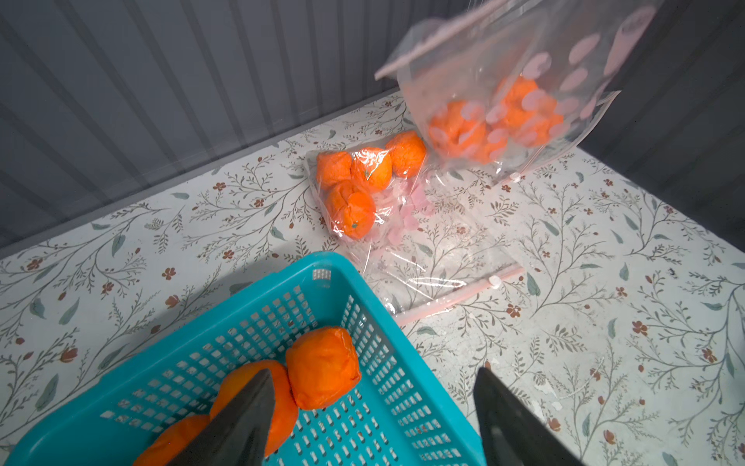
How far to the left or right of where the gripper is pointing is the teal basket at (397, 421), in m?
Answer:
Close to 0.024m to the right.
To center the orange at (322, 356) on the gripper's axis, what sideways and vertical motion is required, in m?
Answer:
Go 0.046m to the left and 0.114m down.
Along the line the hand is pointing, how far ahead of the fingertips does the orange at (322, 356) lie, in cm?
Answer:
Approx. 10.3cm.
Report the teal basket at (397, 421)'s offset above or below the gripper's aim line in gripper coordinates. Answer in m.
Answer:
Move the gripper 0.187m down.
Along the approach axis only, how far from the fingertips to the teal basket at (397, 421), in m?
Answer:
0.091m more.
